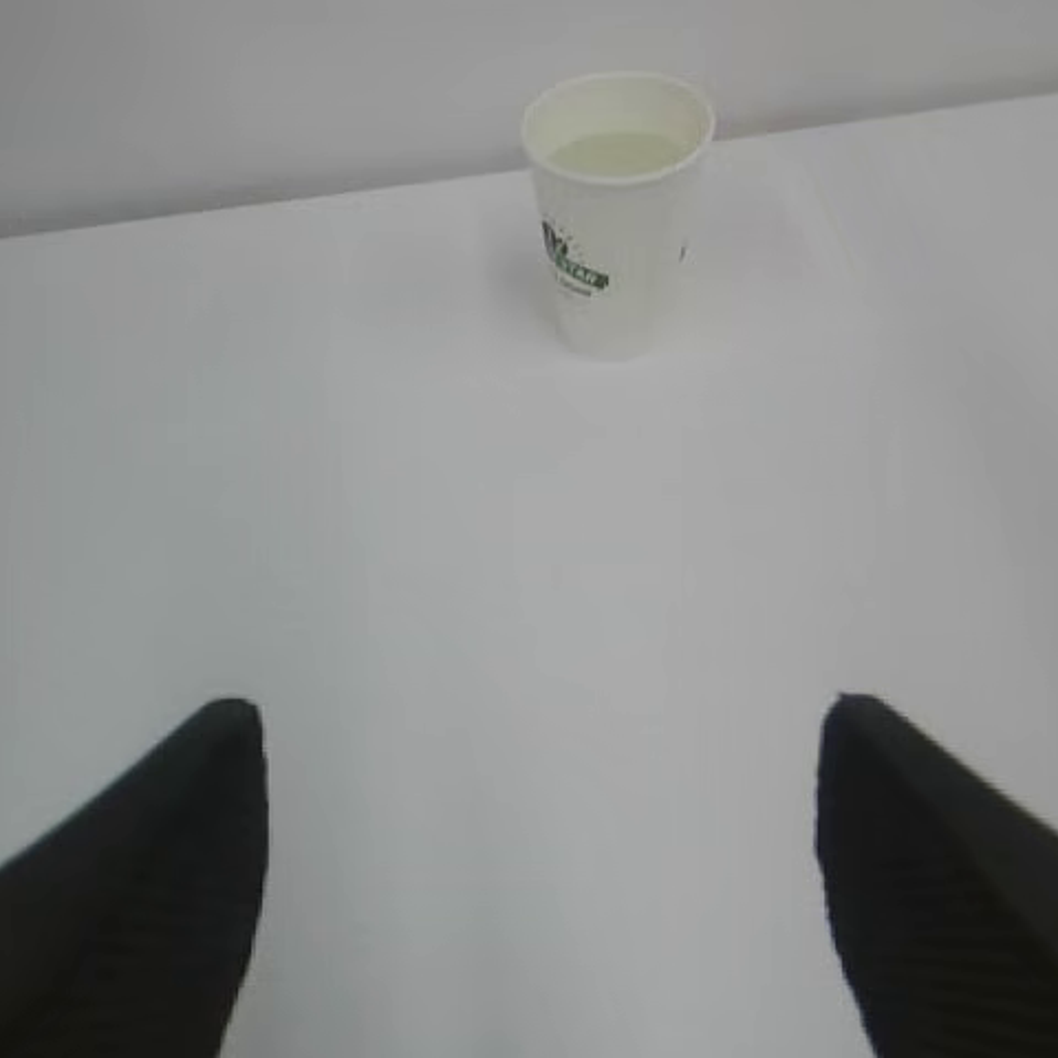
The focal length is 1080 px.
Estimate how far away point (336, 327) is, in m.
0.585
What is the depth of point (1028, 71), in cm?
69.8
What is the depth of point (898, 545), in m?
0.470
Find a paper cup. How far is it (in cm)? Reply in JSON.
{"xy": [616, 142], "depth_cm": 52.2}
